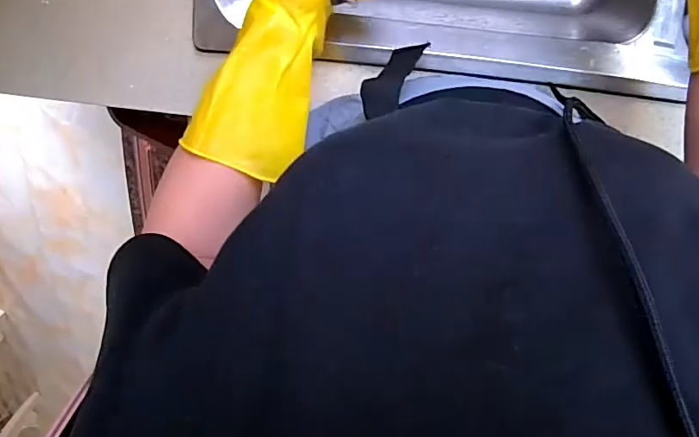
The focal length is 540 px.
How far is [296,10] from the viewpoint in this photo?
0.367 m

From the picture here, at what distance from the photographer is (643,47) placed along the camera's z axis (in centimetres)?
43.2

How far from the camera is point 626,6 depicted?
54.4 centimetres

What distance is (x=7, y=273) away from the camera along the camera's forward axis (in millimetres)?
1918

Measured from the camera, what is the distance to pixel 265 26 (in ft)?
1.207

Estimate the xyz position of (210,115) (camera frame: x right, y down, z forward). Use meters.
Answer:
(-0.101, -0.070, 0.369)

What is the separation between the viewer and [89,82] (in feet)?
1.762

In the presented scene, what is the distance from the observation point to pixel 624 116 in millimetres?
443

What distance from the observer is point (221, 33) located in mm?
470

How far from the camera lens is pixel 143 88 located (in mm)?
520
